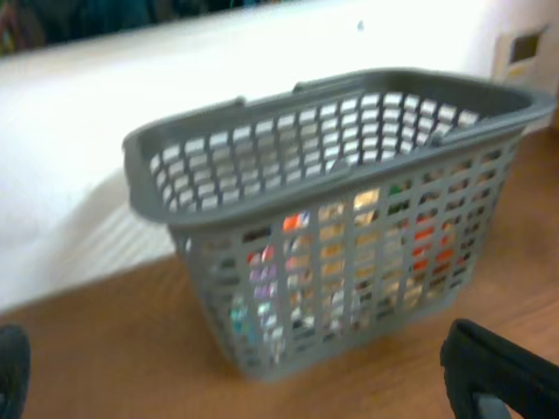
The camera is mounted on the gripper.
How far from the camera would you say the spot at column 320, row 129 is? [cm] About 61.0 centimeters
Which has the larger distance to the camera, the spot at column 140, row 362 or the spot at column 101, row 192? The spot at column 101, row 192
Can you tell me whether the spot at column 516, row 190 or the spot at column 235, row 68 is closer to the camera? The spot at column 235, row 68
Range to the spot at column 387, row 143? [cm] About 64.8 centimeters
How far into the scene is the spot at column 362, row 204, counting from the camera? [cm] About 36.3 centimeters
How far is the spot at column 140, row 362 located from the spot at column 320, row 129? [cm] About 43.7 centimeters
